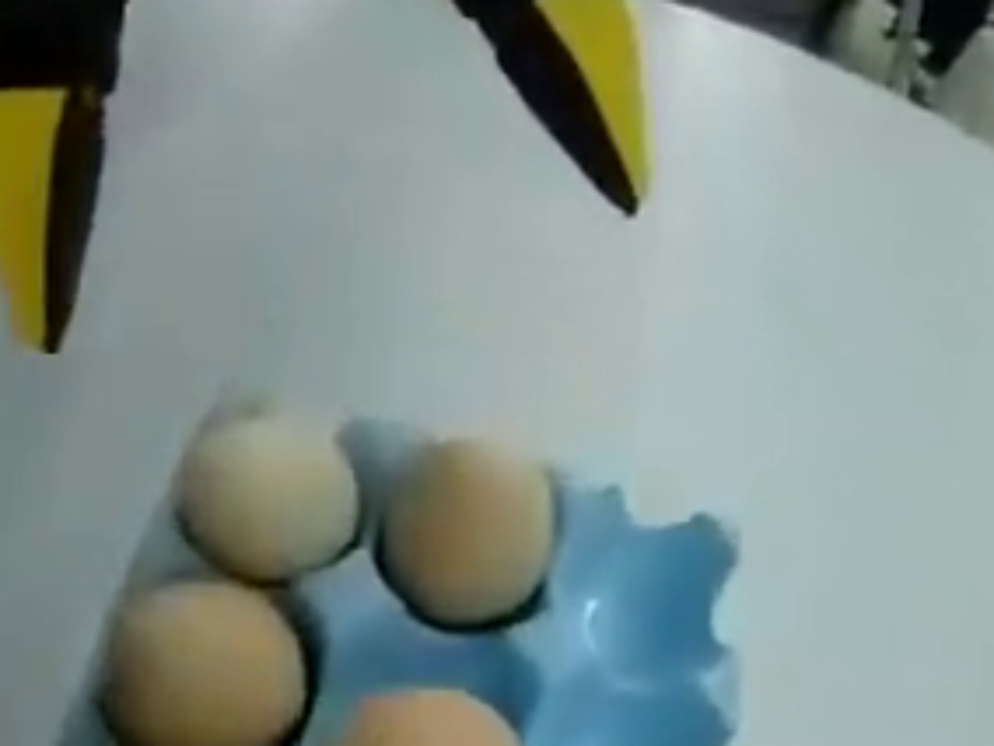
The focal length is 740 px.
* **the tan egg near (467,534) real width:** 1.5 inches
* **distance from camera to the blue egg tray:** 6.7 inches
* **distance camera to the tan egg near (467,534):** 6.4 inches
